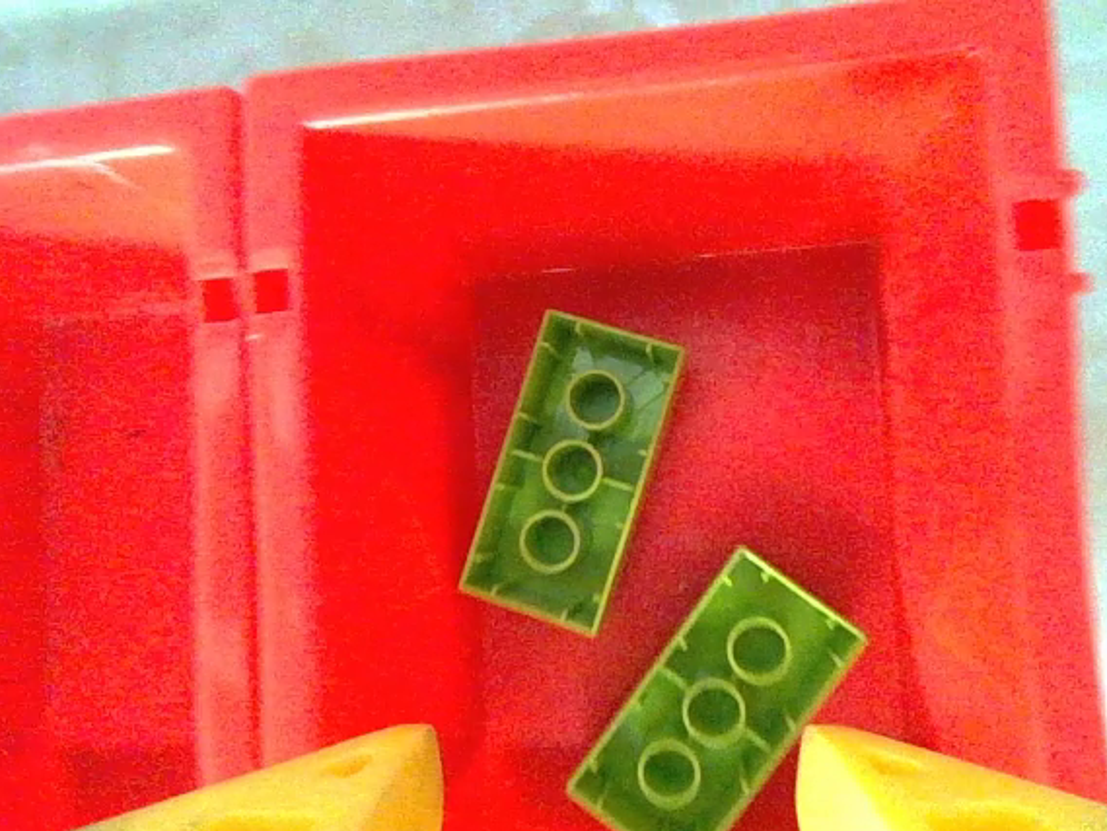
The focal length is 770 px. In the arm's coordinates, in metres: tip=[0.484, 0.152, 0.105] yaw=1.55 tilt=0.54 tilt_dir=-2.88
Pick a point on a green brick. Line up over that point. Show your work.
Green brick: at (759, 652)
Spot straight below the gripper: (671, 664)
Error right in the image: about 0.018 m
Error up in the image: about 0.003 m
Image right, in the arm's axes = (cos(yaw), sin(yaw)) = (cos(1.55), sin(1.55)) = (0.021, 1.000)
Image up, in the arm's axes = (-sin(yaw), cos(yaw)) = (-1.000, 0.021)
Move = error right * image right + error up * image up = 0.018 * (0.021, 1.000) + 0.003 * (-1.000, 0.021) = (-0.003, 0.018) m
Target = tip + move = (0.484, 0.152) + (-0.003, 0.018) = (0.481, 0.170) m
Length of the move = sqrt((-0.003)^2 + 0.018^2) = 0.018 m
Lined up already (within 0.02 m)? 0.018 < 0.02, so yes
